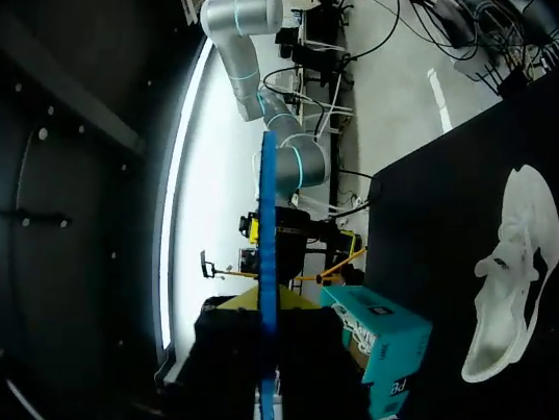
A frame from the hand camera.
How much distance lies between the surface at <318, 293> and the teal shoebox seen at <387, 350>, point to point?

That's roughly 3.012 m.

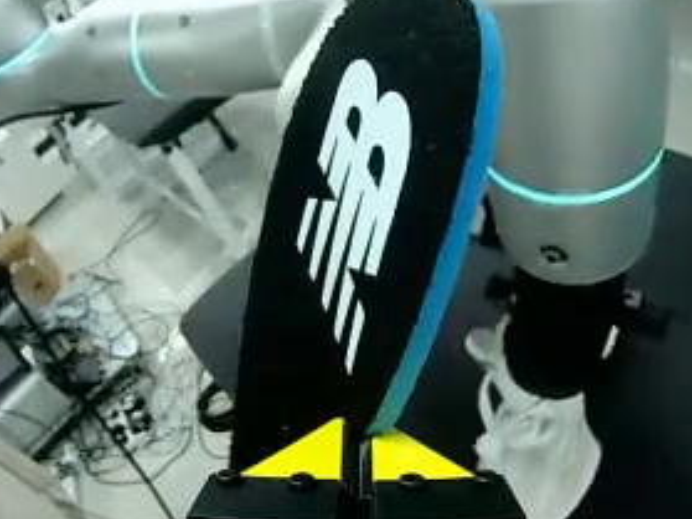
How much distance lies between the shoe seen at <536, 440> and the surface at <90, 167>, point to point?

That's roughly 3.202 m.

